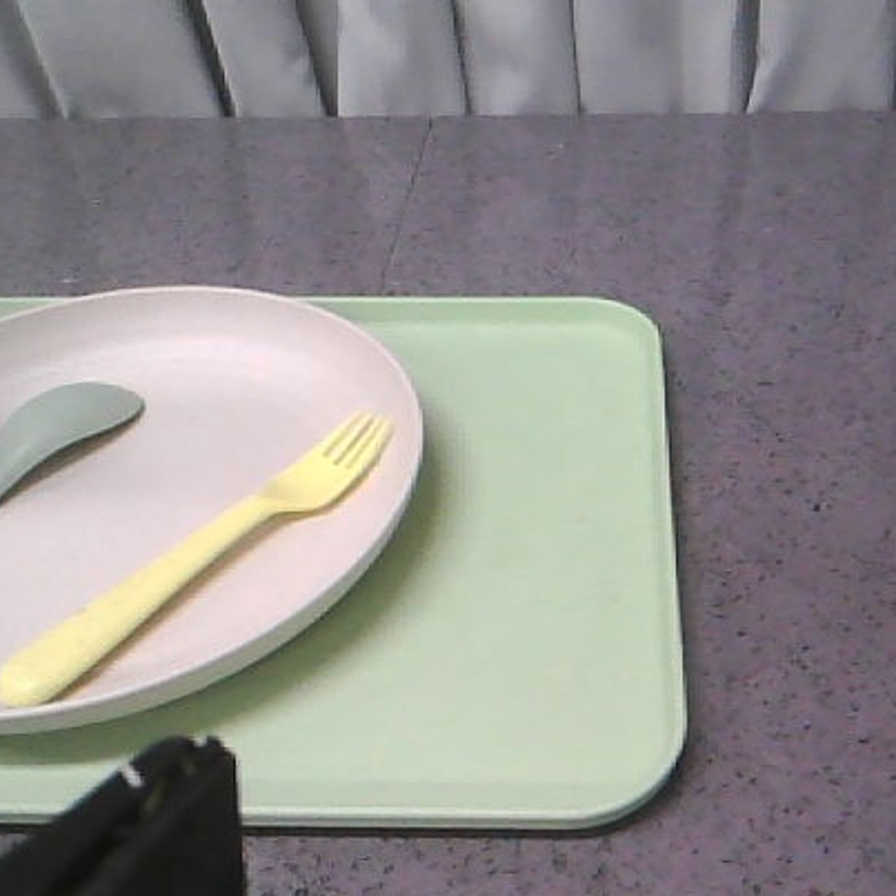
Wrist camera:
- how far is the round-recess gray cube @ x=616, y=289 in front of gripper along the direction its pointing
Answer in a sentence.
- I can't tell, because I don't see any round-recess gray cube.
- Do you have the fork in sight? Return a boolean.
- true
